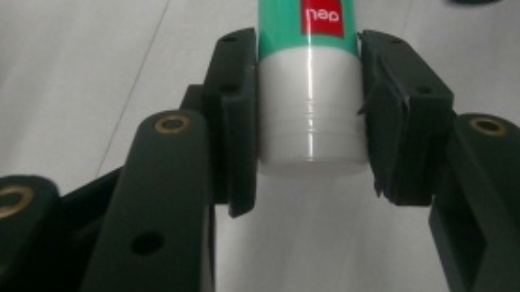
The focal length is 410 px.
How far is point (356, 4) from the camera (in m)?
0.163
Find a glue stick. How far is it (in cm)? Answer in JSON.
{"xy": [311, 130], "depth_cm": 8.3}
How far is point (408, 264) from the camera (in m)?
0.144
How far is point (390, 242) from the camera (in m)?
0.145
